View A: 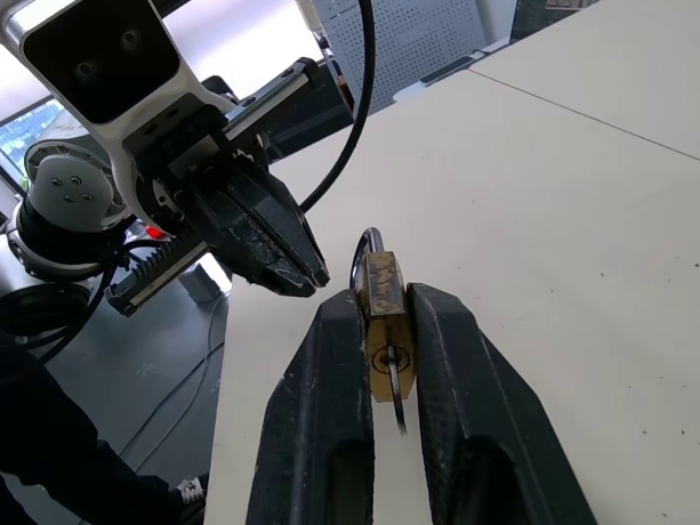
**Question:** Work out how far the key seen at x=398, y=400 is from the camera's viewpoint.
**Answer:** 9.1cm

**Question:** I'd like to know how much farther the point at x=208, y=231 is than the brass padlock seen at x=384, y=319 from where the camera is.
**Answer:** 6.4cm

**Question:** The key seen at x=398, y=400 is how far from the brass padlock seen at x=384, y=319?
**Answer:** 1.7cm

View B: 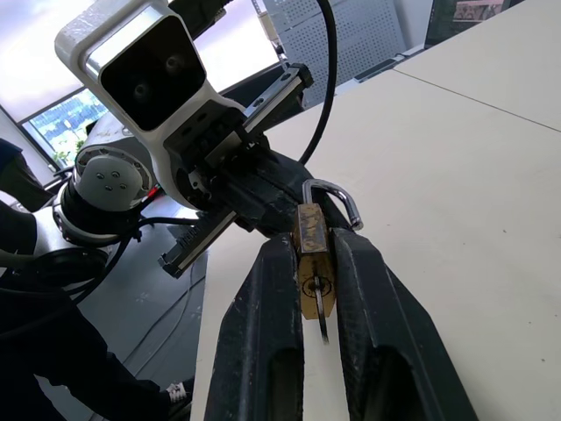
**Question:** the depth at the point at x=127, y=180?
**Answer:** 25.0cm

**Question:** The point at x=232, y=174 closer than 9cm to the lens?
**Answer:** no

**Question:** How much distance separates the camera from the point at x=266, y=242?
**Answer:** 8.9cm

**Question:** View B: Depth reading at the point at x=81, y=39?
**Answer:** 12.4cm

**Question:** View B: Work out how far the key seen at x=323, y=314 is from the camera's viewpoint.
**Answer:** 9.2cm

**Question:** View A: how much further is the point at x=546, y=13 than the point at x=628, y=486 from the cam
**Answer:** 87.6cm

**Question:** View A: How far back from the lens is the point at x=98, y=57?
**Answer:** 13.5cm

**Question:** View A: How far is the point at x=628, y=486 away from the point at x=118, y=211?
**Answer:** 29.7cm

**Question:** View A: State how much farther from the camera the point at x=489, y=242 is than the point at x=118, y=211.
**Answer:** 7.6cm

